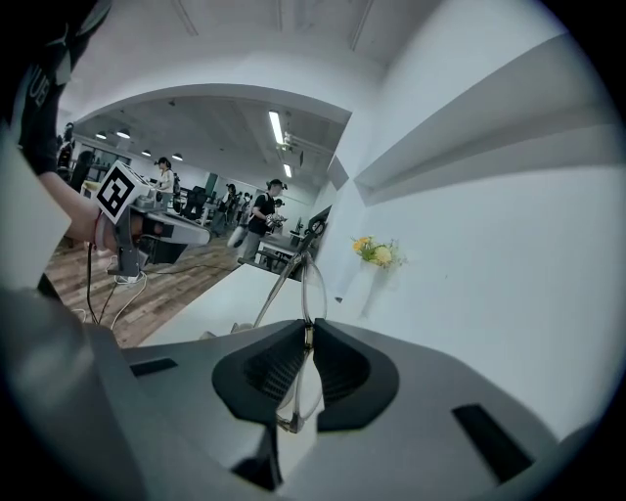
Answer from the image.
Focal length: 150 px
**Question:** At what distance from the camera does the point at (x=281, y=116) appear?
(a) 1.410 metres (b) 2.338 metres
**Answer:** b

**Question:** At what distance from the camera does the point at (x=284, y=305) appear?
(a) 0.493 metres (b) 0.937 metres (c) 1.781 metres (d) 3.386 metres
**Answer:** a

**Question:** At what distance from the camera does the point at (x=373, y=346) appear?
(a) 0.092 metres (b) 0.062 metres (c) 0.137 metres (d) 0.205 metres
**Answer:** b

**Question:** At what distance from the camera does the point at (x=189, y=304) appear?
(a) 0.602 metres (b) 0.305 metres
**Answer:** b

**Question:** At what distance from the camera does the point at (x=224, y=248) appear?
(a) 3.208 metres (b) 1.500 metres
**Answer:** a

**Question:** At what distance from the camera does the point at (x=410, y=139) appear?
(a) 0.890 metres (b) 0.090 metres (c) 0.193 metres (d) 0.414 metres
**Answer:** d

